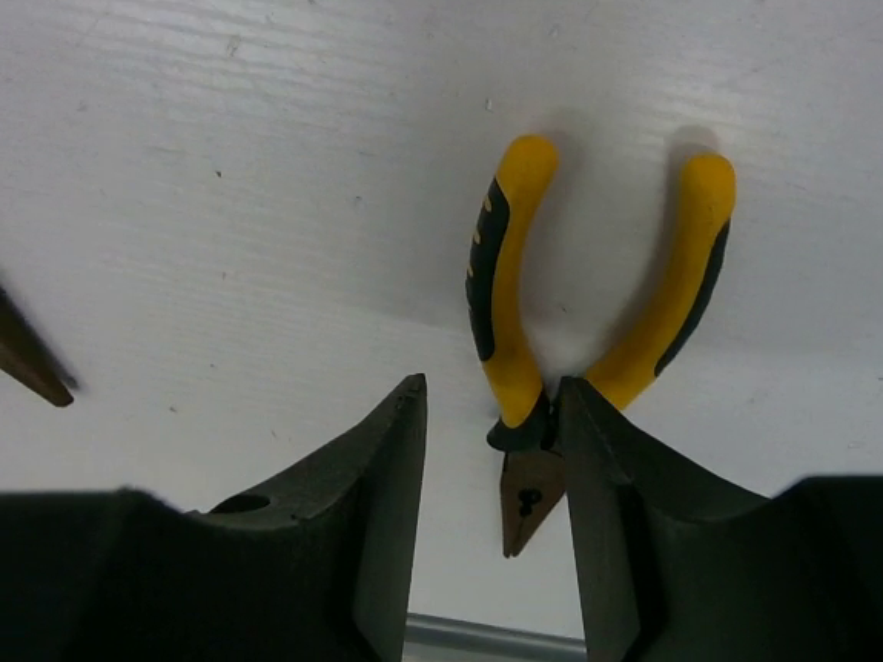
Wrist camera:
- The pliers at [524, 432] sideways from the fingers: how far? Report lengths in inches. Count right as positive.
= 0.4
